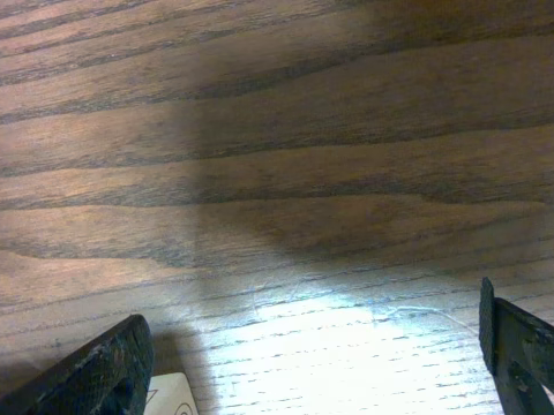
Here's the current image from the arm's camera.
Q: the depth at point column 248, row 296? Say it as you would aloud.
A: Twelve centimetres.
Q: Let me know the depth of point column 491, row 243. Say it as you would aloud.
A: Ten centimetres.
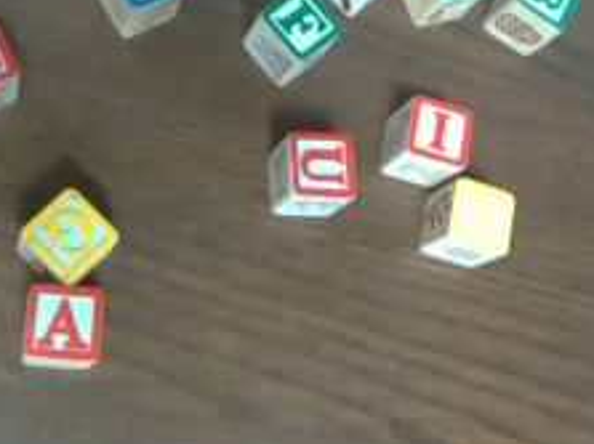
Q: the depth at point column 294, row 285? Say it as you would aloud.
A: Forty-one centimetres.
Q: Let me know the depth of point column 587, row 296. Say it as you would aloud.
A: Forty-six centimetres.
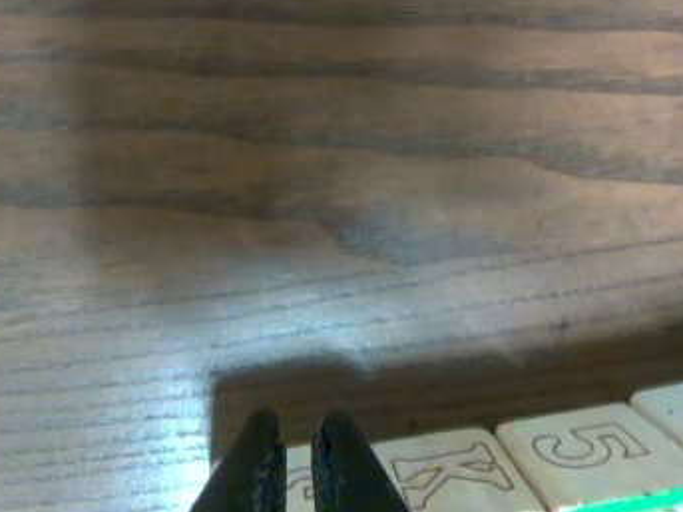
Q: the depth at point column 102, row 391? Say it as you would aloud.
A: Thirteen centimetres.
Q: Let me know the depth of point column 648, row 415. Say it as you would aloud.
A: Fourteen centimetres.
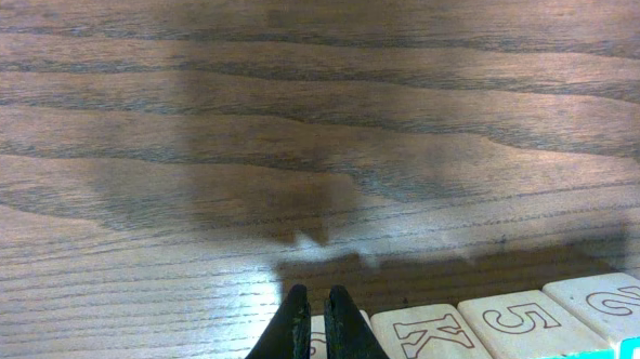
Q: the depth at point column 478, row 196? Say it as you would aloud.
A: Eleven centimetres.
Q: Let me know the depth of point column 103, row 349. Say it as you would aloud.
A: Twelve centimetres.
